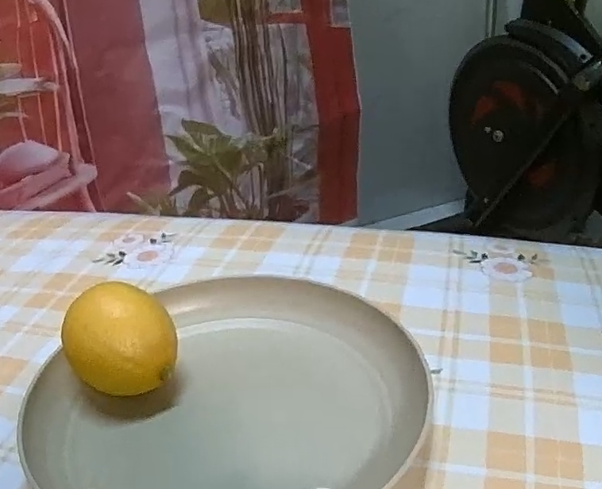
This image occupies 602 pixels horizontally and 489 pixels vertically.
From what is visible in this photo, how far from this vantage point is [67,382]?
0.955 ft

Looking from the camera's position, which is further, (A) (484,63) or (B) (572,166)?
(A) (484,63)

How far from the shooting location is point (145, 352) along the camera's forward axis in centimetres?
27.8

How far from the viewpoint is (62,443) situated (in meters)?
0.261

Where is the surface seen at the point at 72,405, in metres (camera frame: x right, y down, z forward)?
(-0.118, 0.082, 0.283)

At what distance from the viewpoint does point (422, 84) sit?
4.930 feet

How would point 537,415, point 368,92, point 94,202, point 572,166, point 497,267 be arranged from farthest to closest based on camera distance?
point 368,92
point 572,166
point 94,202
point 497,267
point 537,415

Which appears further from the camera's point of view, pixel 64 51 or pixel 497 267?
pixel 64 51

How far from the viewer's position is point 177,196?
905 mm

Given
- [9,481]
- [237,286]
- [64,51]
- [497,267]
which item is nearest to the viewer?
[9,481]

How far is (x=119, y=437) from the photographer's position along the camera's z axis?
0.882 feet

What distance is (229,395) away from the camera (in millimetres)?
294

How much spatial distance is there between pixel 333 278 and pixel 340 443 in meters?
0.160

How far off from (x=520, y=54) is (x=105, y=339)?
1.195 meters

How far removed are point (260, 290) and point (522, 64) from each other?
1089 millimetres

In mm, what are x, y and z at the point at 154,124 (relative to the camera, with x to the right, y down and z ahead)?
(-207, -181, 841)

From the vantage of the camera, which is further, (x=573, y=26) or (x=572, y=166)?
(x=572, y=166)

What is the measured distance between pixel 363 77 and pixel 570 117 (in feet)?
1.655

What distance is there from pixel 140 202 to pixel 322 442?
2.204 ft

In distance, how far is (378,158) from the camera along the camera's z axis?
59.79 inches

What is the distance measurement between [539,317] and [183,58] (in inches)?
25.87

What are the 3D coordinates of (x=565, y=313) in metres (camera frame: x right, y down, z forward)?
(0.172, 0.037, 0.356)

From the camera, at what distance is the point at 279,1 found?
0.905 m
